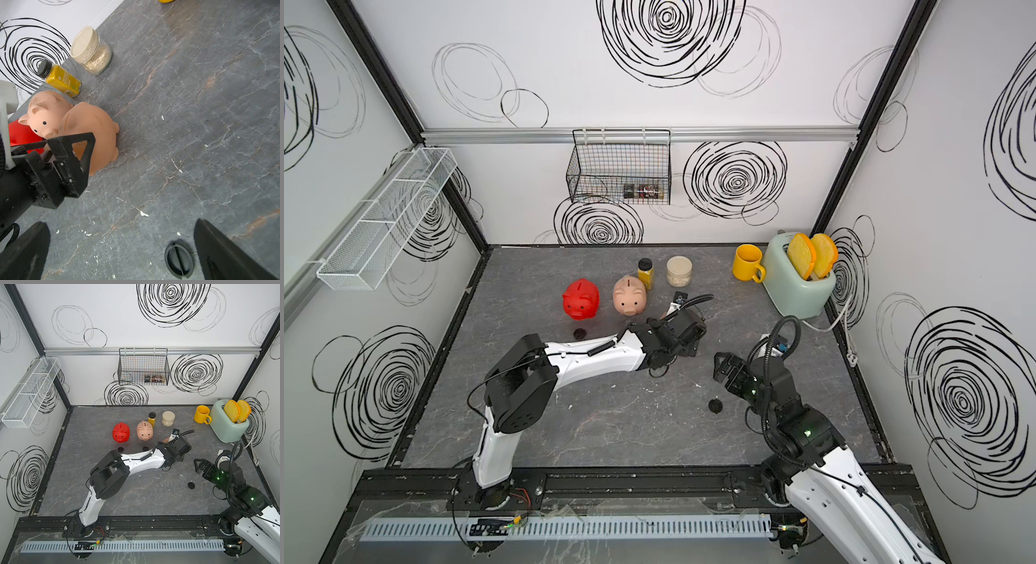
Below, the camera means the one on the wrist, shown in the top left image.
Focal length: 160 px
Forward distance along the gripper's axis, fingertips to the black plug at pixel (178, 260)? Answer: 5.1 centimeters
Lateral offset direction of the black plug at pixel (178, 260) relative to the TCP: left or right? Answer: right
